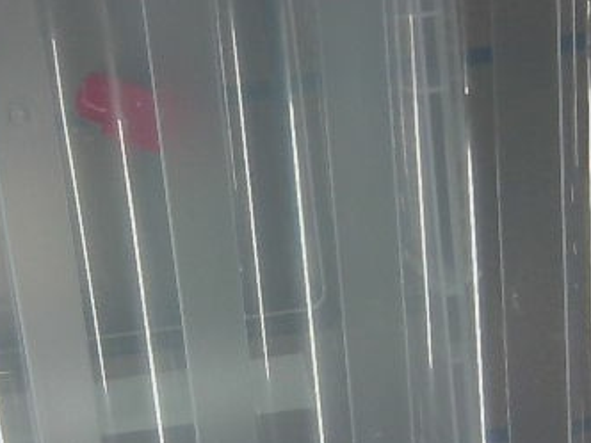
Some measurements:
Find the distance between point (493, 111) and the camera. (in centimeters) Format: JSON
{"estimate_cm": 48}
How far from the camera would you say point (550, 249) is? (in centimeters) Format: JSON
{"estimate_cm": 50}
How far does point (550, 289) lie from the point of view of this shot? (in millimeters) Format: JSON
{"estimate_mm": 510}
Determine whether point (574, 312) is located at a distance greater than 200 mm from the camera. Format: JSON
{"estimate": true}
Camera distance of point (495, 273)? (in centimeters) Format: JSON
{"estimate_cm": 50}
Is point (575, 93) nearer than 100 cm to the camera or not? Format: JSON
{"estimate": true}
